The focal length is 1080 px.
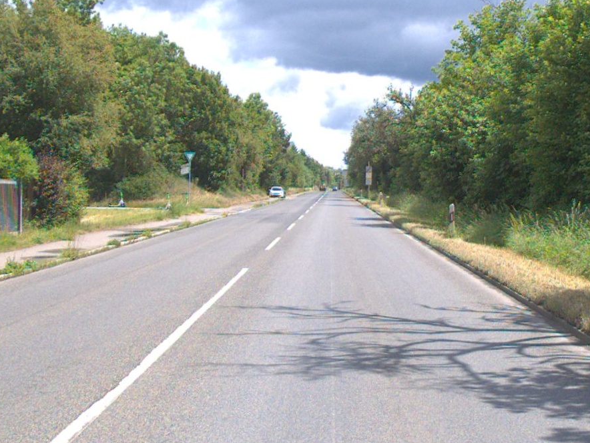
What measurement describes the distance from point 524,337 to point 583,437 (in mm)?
4522

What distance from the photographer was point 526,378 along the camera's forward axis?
883cm

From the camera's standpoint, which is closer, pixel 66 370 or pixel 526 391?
pixel 526 391

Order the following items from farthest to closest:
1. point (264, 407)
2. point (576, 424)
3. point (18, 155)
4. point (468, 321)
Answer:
point (18, 155)
point (468, 321)
point (264, 407)
point (576, 424)

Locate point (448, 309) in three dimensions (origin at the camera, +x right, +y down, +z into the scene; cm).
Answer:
(199, 109, 1395)

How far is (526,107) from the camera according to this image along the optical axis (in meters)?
35.3

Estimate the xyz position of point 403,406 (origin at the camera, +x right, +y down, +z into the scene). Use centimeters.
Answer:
(76, 124, 761)

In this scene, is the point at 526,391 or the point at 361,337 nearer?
the point at 526,391

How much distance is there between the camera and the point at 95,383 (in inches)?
340

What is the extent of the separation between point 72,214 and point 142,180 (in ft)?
133

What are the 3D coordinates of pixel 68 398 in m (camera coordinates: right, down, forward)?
(-1.66, 1.24, 8.06)

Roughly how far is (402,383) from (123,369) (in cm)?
242

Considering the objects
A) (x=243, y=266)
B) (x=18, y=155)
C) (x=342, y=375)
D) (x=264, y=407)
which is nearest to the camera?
(x=264, y=407)

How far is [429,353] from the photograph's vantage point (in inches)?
398

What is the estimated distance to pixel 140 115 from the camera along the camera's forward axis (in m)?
79.4

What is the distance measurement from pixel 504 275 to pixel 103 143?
26.2 meters

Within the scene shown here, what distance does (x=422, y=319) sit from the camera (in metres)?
12.8

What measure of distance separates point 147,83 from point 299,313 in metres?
68.9

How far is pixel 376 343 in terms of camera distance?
35.1ft

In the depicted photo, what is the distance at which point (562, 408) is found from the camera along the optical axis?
767 centimetres

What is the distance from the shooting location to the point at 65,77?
38087mm

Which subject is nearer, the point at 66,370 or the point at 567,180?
the point at 66,370

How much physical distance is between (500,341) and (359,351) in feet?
5.37
